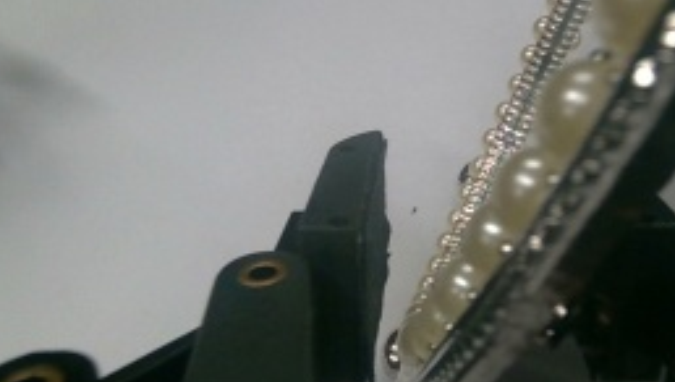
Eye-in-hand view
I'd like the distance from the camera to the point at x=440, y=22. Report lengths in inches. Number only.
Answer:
9.2
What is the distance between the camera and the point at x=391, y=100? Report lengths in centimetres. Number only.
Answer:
20.6
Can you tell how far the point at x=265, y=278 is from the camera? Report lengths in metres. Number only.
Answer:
0.072
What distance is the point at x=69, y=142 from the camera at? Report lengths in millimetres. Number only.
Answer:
229
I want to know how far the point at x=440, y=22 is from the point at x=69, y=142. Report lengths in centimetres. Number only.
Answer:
15.3
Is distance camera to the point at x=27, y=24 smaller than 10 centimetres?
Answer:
no
